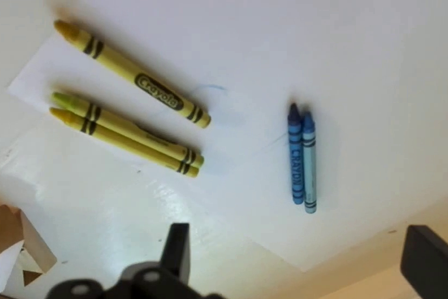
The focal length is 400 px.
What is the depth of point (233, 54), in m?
0.199
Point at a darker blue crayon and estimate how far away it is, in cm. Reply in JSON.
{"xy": [295, 161], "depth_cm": 25.1}
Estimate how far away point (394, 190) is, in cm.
29.7
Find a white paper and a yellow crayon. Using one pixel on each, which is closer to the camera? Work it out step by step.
White paper: pixel (412, 108), depth ~ 24.0 cm
Yellow crayon: pixel (131, 72), depth ~ 19.1 cm
Compare the depths: 19.1 < 24.0
Closer to the camera: yellow crayon
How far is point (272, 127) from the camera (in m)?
0.237
